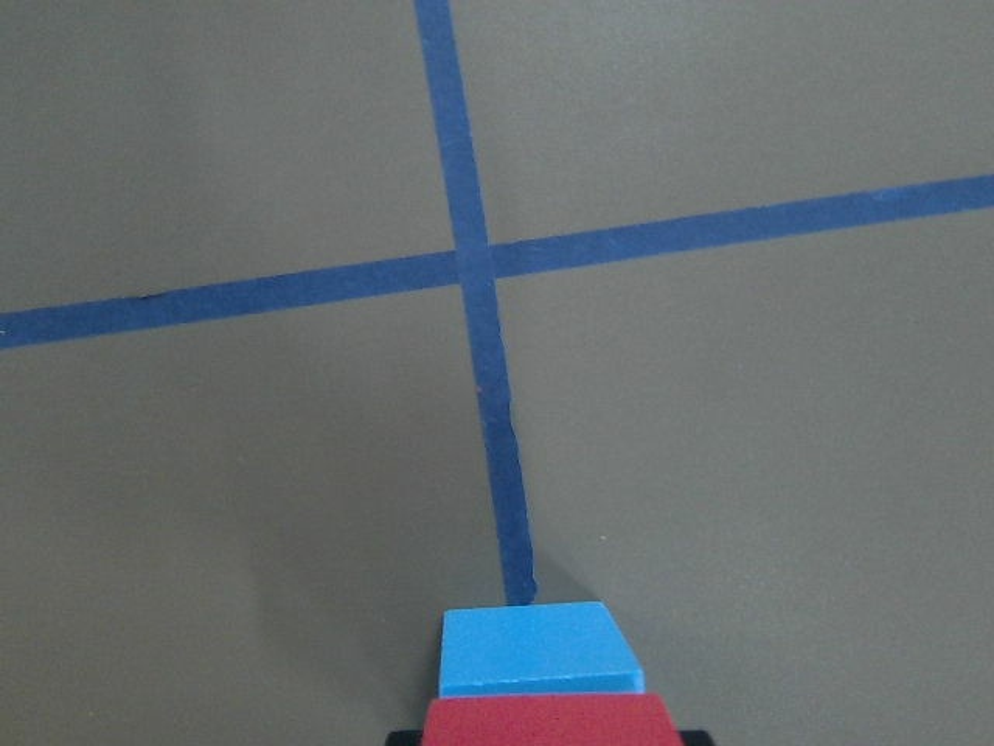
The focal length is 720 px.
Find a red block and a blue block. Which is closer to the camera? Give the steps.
Red block: at (533, 718), depth ≈ 13.7 cm
Blue block: at (553, 648), depth ≈ 18.4 cm
Comparison: 13.7 < 18.4
Answer: red block
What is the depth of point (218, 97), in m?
0.205
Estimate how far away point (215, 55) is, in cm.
20.5
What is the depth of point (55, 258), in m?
0.205
